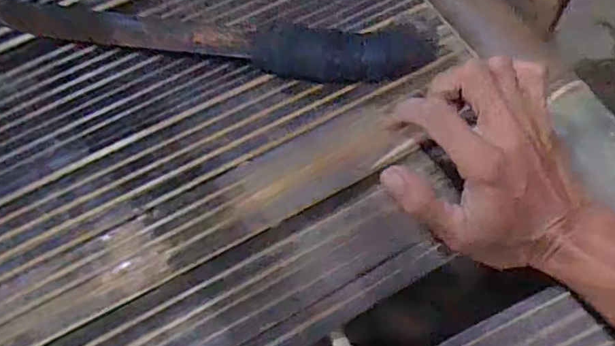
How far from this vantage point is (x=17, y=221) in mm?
385

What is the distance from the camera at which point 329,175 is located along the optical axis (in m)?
0.39

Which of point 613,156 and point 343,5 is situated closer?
point 613,156

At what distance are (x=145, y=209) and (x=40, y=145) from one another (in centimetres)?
10.0

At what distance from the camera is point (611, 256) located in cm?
29.3

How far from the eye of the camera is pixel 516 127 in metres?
0.32

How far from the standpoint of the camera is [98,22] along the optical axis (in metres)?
0.43

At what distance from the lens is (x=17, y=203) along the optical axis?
38.6 cm

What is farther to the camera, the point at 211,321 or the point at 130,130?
the point at 130,130

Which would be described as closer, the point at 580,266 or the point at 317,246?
the point at 580,266

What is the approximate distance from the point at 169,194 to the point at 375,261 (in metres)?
0.16

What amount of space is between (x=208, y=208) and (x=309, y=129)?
3.93 inches

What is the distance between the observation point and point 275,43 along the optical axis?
42.1cm

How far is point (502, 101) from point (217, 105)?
0.22 m

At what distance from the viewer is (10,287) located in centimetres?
36.0

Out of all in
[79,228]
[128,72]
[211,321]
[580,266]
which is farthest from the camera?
[128,72]

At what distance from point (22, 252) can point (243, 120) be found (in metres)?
0.18

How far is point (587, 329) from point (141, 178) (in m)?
0.32

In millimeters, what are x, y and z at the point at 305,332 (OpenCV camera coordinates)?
(-2, 104, 338)

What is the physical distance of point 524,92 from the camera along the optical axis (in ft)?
1.08

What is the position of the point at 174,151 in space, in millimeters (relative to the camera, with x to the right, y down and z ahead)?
(-103, -17, 405)

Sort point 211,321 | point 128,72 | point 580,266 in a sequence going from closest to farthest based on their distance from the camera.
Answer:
point 580,266, point 211,321, point 128,72

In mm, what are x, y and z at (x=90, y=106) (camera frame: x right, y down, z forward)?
(-173, -53, 418)
